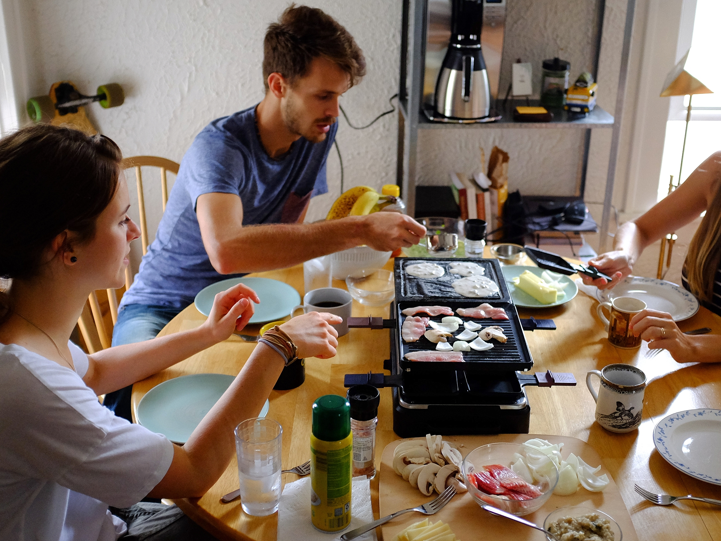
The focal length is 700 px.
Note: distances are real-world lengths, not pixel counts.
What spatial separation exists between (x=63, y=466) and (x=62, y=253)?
31 cm

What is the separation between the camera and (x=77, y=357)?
1273mm

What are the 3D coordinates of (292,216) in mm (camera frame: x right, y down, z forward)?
(-217, -175, 2288)

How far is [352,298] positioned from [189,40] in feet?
4.95

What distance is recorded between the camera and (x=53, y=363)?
100 cm

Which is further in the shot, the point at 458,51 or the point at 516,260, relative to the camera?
the point at 458,51

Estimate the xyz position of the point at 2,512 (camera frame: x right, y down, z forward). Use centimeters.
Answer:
(-49, 34, 100)

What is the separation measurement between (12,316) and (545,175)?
2.32 metres

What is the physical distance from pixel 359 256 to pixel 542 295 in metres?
0.46

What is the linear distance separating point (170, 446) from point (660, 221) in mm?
1553

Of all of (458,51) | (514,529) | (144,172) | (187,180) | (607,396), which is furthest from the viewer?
(144,172)

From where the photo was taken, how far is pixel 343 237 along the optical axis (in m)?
1.72

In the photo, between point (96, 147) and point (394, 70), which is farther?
point (394, 70)

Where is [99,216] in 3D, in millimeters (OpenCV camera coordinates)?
(-398, -83, 1100)

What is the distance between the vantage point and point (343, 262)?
5.82ft

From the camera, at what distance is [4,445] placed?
3.14ft

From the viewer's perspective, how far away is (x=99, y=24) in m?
2.64

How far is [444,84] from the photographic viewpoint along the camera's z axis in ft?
8.13

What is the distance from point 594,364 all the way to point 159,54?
2038 mm

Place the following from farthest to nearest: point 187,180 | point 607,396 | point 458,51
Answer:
point 458,51
point 187,180
point 607,396

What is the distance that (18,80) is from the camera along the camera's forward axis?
255 cm

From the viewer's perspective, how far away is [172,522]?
4.00 ft

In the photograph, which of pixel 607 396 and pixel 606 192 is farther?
pixel 606 192
